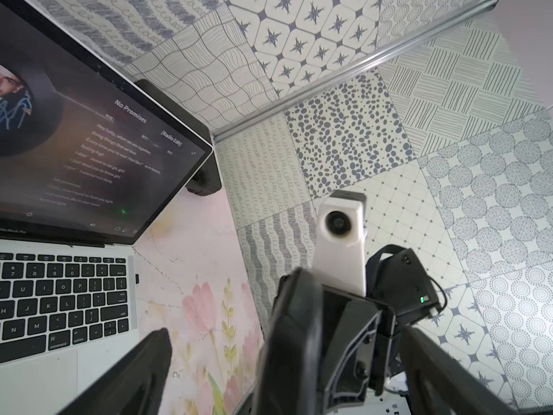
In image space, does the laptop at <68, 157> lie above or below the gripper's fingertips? Above.
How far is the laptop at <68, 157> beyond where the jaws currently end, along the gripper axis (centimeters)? 18.9 centimeters.
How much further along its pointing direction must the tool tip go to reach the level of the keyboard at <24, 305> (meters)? 0.125 meters.
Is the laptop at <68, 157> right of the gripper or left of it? Left.
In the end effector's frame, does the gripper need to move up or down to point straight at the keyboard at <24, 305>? Down.
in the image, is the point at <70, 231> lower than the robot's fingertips No.
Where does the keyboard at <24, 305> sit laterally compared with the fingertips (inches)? 10.9 inches to the left.
